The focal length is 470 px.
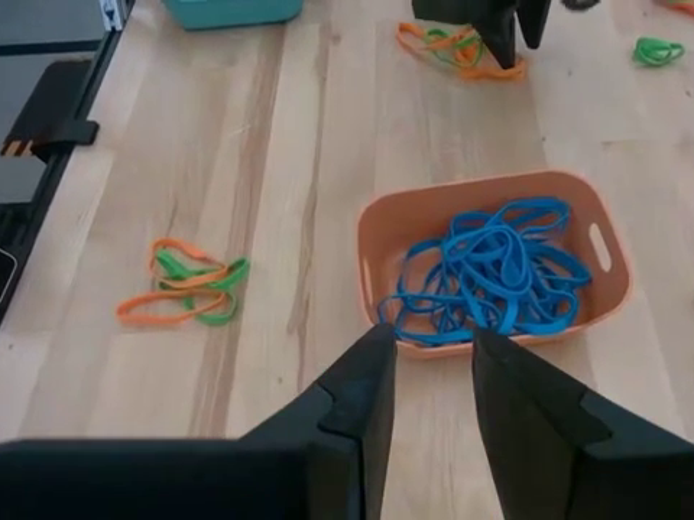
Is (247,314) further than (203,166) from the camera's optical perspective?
No

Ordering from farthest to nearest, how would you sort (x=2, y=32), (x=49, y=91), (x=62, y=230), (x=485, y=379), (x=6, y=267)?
1. (x=2, y=32)
2. (x=49, y=91)
3. (x=62, y=230)
4. (x=6, y=267)
5. (x=485, y=379)

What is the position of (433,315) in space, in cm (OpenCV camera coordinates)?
(5.8, 3.7, 31.1)

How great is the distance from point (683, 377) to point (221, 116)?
422mm

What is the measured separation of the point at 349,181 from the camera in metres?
0.386

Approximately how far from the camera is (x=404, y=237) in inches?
13.06

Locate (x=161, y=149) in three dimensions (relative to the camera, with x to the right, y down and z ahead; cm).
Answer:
(-16.4, -9.9, 43.6)

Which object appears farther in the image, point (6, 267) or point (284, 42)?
point (284, 42)

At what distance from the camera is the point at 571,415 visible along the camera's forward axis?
0.204 feet

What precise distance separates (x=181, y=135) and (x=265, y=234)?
14.4 cm

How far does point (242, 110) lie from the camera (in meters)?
0.445

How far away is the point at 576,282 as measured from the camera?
11.23 inches

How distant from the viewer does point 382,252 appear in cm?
32.8

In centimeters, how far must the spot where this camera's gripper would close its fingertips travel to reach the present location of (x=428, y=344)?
19.6

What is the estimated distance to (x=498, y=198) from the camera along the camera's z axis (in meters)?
0.305

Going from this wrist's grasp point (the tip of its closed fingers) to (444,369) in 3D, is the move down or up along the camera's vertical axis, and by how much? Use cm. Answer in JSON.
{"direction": "down", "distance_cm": 5.2}

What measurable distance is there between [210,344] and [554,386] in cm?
29.5

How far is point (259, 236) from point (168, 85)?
8.39 inches

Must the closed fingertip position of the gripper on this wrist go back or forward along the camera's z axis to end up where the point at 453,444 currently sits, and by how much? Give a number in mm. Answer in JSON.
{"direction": "forward", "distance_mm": 169}

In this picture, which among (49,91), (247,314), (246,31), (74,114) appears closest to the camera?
(247,314)

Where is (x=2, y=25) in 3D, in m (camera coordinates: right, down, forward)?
(-1.420, -0.973, 2.088)

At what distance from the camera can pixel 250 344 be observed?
0.330 m

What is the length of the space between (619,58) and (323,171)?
0.293 metres

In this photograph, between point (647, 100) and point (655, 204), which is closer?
point (655, 204)

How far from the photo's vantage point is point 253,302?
345 millimetres

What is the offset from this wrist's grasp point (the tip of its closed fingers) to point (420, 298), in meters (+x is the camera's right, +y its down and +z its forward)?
(0.026, 0.006, 0.192)
